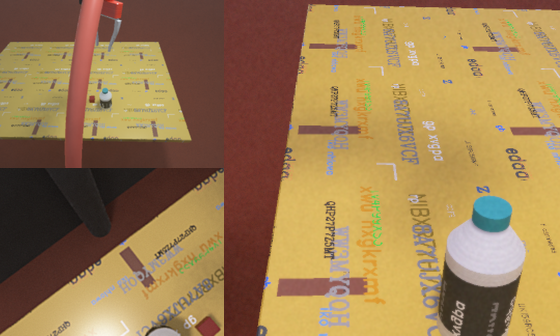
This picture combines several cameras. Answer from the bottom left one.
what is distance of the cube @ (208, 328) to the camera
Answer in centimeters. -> 49.4 cm.
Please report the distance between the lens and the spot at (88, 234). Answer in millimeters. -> 1213 mm.
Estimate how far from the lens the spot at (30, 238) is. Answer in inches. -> 41.0 in.
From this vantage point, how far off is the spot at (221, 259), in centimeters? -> 54.3 cm.
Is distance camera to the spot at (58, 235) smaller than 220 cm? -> Yep.
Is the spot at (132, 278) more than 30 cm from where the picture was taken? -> Yep.
